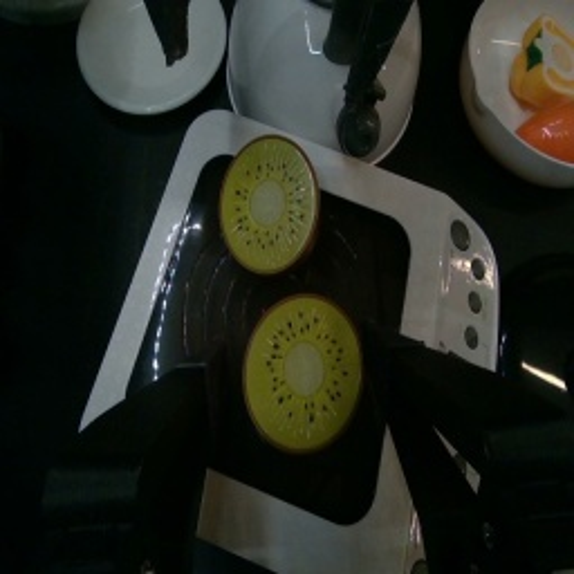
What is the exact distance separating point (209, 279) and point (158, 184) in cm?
7.0

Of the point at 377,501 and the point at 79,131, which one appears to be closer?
the point at 377,501

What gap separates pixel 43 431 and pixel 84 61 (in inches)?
6.20

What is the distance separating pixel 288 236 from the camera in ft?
0.46

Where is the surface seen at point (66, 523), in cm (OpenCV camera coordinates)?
(-4.4, 3.5, 6.8)

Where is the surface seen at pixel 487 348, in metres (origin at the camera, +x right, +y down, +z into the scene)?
(0.093, 0.021, 0.164)

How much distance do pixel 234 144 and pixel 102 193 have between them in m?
0.08

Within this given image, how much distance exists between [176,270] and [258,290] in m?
0.04

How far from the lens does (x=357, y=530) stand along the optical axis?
0.451ft

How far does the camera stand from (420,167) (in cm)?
21.1

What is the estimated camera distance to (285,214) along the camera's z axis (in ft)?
0.46

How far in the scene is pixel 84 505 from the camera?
0.07 meters

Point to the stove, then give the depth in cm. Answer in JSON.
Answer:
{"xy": [422, 247], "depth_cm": 16.6}

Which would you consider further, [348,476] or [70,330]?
[70,330]

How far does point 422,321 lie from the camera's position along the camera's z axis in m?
0.16

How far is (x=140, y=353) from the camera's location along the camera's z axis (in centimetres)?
14.7

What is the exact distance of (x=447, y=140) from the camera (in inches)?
8.55
